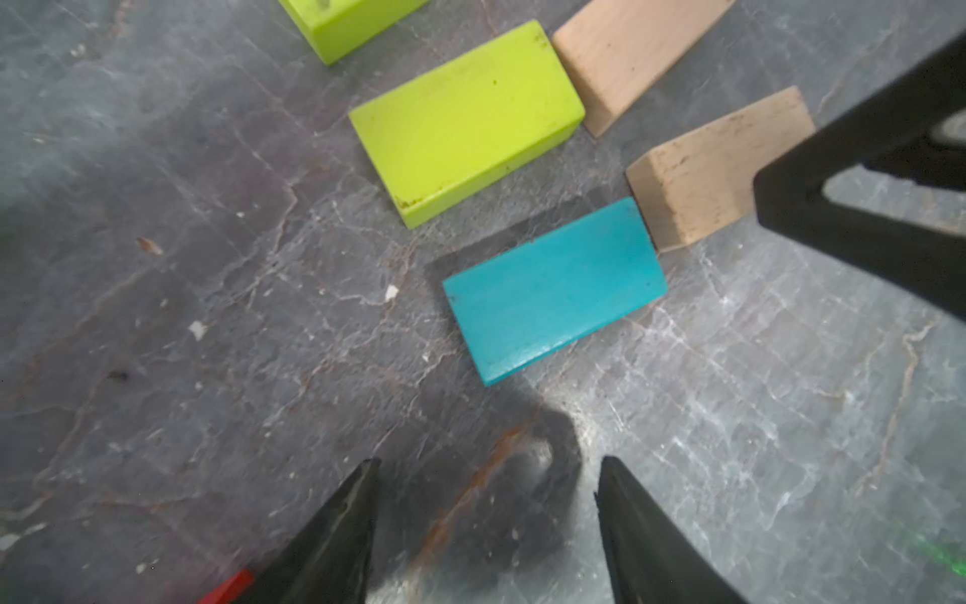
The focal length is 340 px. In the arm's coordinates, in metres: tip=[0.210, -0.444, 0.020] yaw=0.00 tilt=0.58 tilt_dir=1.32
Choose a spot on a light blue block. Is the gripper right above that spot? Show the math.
Light blue block: at (565, 284)
Spot straight below the gripper: (483, 473)
Offset right in the picture: about 0.022 m
Offset up in the picture: about 0.053 m
Picture right, in the arm's axes = (cos(yaw), sin(yaw)) = (cos(0.00), sin(0.00)) = (1.000, 0.000)
Picture up, in the arm's axes = (-sin(yaw), cos(yaw)) = (0.000, 1.000)
Move = offset right * picture right + offset up * picture up = 0.022 * (1.000, 0.000) + 0.053 * (0.000, 1.000) = (0.022, 0.053) m
New position = tip + move = (0.210, -0.444) + (0.022, 0.053) = (0.232, -0.391) m
Distance to move = sqrt(0.022^2 + 0.053^2) = 0.057 m
Lined up (within 0.02 m)? 0.057 >= 0.02, so no
